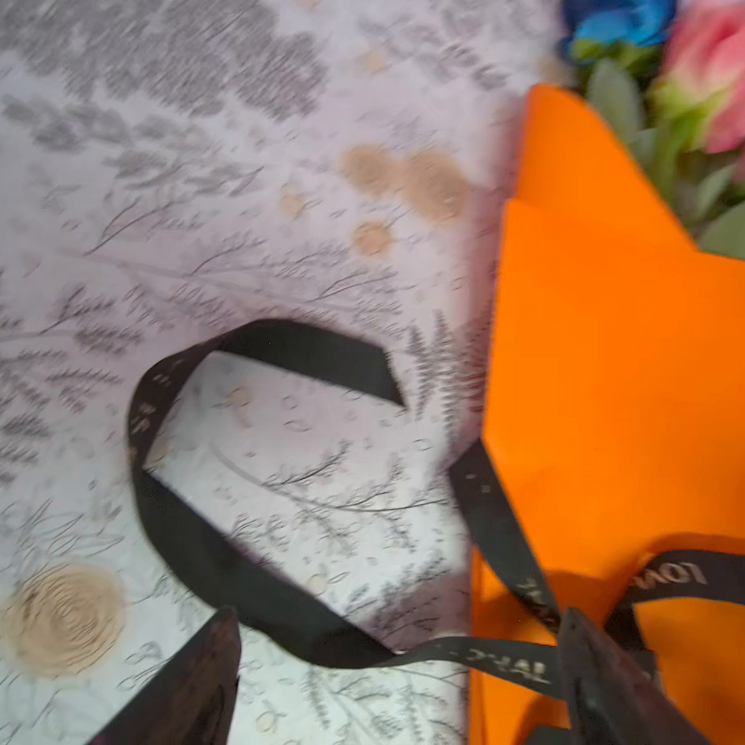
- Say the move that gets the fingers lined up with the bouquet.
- 17.7 cm to the right, then 13.8 cm up
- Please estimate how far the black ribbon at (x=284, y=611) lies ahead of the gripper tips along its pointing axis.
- 6.6 cm
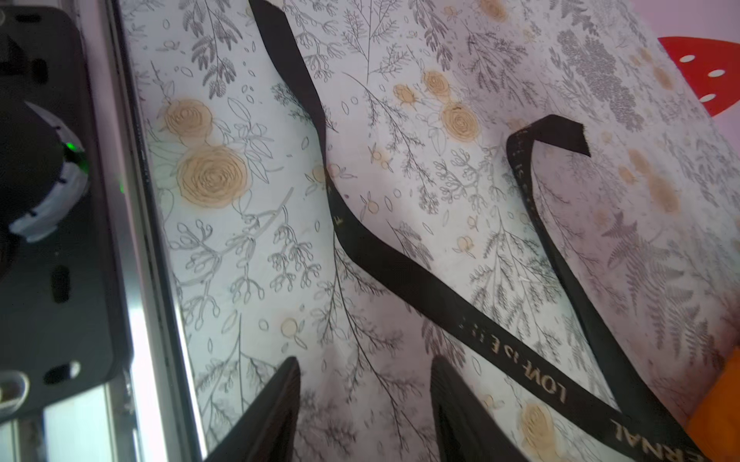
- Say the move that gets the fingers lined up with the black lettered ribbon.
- 19.9 cm to the right, then 11.9 cm down
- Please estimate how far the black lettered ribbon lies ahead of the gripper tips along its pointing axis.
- 3.7 cm
